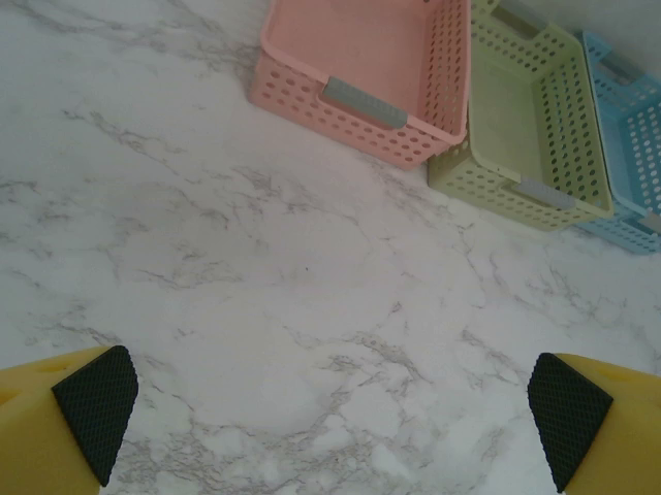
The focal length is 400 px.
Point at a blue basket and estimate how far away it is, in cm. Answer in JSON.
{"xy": [627, 95], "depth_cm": 66.0}
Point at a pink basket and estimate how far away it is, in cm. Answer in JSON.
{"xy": [368, 72], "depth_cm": 47.8}
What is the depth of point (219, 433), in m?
0.29
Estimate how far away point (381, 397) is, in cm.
35.6
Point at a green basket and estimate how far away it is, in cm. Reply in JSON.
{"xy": [529, 160], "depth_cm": 55.7}
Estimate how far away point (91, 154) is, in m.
0.32
